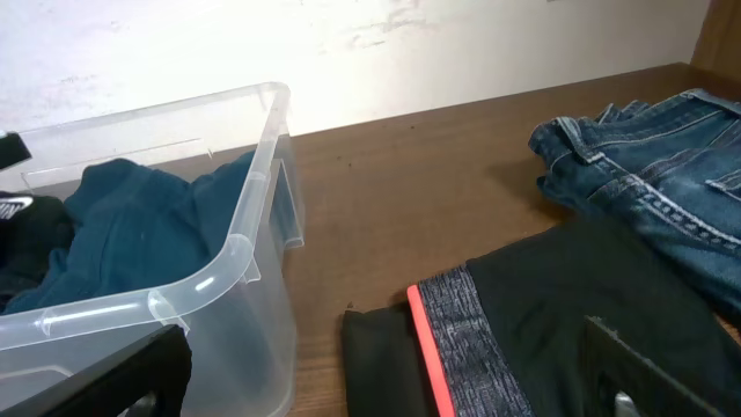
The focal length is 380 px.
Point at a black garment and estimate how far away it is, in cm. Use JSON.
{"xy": [387, 380], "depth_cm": 22.2}
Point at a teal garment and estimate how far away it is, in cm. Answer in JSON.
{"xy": [153, 219], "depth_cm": 29.8}
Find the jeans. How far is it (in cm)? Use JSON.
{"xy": [644, 162], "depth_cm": 29.1}
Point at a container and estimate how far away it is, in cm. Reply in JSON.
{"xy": [189, 134], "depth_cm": 37.3}
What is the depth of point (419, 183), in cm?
43.1
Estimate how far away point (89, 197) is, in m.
0.33
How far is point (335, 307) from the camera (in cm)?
30.2
